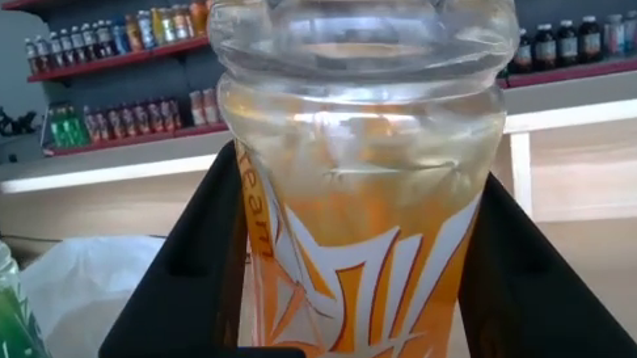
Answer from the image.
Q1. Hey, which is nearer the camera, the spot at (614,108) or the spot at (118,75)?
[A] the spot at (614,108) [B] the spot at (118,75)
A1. [A]

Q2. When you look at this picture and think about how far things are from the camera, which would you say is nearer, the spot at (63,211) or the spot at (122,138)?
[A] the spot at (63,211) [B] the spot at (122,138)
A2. [A]

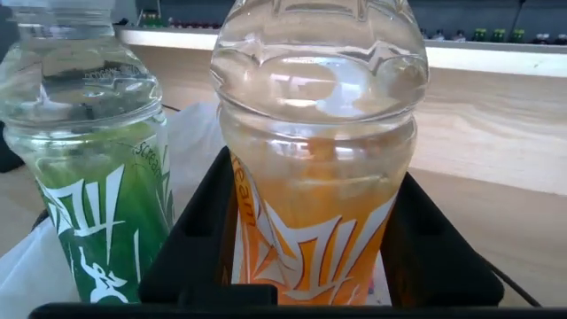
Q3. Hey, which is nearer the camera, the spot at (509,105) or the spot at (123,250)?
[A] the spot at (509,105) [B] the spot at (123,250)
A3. [B]

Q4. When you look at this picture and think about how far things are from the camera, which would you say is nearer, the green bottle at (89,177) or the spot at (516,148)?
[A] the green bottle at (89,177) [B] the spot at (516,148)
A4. [A]

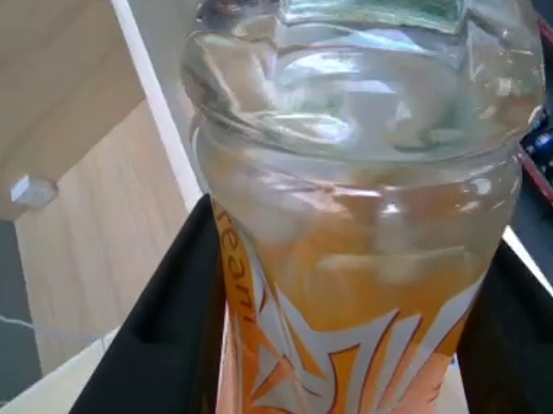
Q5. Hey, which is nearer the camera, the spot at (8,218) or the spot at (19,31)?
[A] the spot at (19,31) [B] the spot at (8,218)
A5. [A]

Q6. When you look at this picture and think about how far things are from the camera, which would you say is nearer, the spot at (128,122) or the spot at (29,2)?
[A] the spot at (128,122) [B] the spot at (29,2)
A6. [B]

